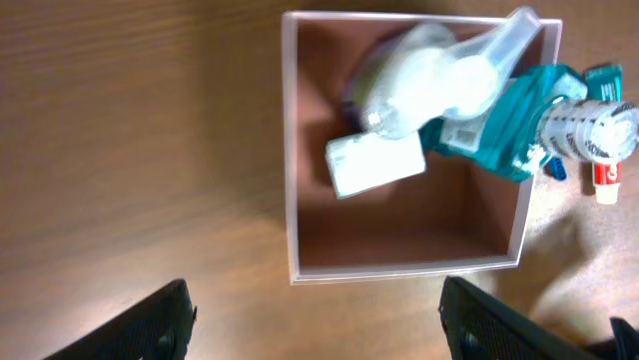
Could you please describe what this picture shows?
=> The picture shows an open brown box with a pale rim on a wooden surface, holding whitish and teal items, with a few more items at the right and dark gripper fingers at the bottom.
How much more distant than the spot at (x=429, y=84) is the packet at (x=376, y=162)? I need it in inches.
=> Subtracting the depth of the spot at (x=429, y=84) from that of the packet at (x=376, y=162) gives 5.5 inches.
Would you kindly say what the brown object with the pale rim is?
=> It is an open, rectangular box or tray with some items in it.
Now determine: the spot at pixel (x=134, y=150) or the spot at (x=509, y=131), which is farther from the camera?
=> Of the two, the spot at pixel (x=134, y=150) and the spot at (x=509, y=131), the farther is the spot at pixel (x=134, y=150).
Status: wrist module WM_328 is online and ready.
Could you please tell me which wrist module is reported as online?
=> Wrist module WM_328.
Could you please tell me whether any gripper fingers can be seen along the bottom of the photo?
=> Yes, dark gripper fingers can be seen along the bottom edge.
